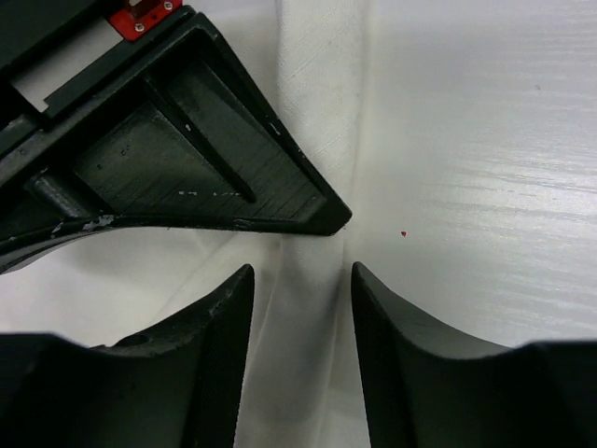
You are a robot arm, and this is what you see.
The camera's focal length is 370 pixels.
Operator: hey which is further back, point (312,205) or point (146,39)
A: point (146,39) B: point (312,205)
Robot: B
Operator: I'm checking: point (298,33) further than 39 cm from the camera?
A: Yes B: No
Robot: B
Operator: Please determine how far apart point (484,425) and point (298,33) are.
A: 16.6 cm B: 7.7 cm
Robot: A
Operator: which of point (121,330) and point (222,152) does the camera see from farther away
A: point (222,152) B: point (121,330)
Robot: B
